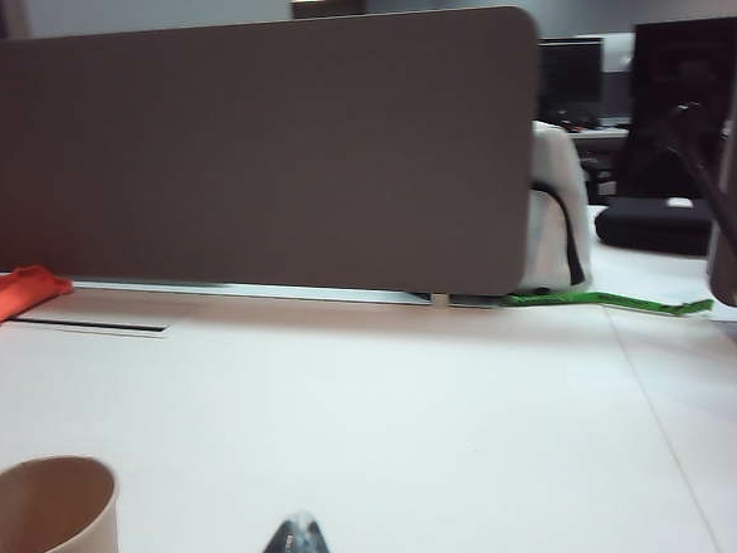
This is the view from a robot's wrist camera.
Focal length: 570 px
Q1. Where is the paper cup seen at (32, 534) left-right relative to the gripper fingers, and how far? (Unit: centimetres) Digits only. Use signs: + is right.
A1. -15.7

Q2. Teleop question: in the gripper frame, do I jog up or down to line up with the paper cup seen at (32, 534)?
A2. down

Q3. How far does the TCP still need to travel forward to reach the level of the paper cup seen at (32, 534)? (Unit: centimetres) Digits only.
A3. 12.1

